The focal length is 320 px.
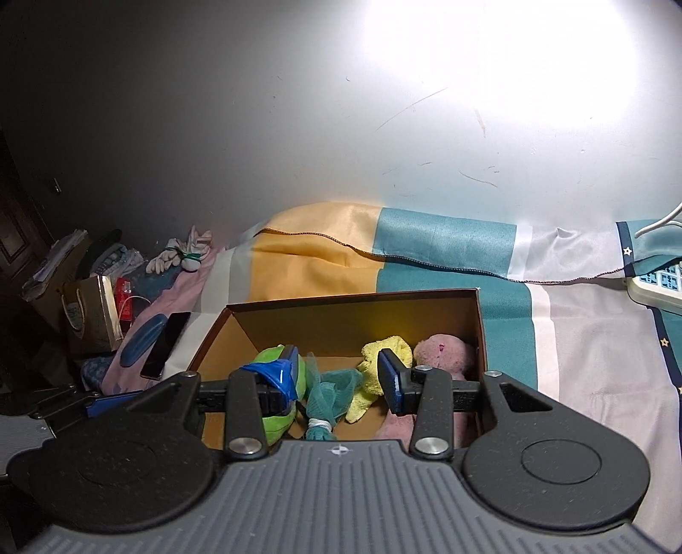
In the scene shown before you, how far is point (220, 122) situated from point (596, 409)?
772mm

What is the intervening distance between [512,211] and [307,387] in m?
0.416

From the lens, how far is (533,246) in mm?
439

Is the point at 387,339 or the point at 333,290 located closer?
the point at 387,339

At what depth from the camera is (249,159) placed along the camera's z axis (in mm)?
598

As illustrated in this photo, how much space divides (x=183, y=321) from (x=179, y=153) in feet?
1.306

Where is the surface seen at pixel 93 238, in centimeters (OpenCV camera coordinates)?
(-97.1, -15.2, 96.2)

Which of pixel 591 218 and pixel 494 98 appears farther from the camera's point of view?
pixel 591 218

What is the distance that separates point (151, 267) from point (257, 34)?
2.168 ft

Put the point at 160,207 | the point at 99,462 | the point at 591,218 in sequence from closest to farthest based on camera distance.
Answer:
the point at 99,462 → the point at 591,218 → the point at 160,207

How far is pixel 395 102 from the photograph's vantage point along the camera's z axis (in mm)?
431

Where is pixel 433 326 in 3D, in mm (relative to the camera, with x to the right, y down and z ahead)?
(107, 58, 357)

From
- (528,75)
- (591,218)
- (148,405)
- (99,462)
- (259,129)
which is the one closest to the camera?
(99,462)

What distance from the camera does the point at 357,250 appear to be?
547 millimetres

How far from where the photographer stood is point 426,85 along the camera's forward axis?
396 mm

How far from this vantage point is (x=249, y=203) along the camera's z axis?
674 millimetres

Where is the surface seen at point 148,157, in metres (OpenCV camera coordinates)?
(-0.522, -0.322, 0.700)

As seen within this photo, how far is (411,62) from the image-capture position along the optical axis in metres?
0.380

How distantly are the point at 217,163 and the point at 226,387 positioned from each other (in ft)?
2.159

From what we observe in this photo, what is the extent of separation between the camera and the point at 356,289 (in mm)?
500

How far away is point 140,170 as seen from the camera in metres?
0.743

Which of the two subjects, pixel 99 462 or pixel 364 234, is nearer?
pixel 99 462

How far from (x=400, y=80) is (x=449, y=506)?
19.64 inches
